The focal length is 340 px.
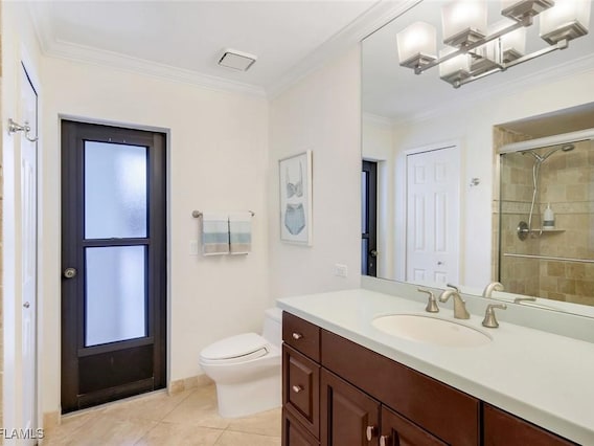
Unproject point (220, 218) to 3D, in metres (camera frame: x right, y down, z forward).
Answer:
(-0.60, -0.04, 2.70)

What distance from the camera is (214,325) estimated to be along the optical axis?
2770 mm

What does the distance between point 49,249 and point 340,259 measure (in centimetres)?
185

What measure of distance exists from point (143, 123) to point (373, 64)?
1657 millimetres

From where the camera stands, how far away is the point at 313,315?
1.42 meters

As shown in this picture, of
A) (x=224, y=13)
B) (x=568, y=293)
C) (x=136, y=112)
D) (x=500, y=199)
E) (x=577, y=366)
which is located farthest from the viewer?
(x=136, y=112)

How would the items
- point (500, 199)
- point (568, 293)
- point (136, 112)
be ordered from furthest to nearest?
point (136, 112) → point (500, 199) → point (568, 293)

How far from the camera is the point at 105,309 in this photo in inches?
97.5

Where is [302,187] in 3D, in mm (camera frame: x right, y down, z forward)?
(44, -256, 2482)

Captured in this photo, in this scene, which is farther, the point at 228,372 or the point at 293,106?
the point at 293,106

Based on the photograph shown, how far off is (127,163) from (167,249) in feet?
2.29

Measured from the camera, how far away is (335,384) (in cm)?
128

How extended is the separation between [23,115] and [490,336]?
2.23m

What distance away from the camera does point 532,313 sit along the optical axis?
1.20 m

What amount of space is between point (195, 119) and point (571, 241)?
248 centimetres

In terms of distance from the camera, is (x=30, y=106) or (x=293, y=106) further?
(x=293, y=106)

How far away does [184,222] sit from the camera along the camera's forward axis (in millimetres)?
2631

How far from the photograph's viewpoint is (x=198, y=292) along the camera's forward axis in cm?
269

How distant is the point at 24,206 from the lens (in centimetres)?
167

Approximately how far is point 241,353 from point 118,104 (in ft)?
6.25

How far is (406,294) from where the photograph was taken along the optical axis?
5.67 ft

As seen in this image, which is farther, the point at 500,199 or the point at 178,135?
the point at 178,135

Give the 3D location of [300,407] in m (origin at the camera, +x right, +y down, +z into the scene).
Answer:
(0.02, 0.81, 1.50)
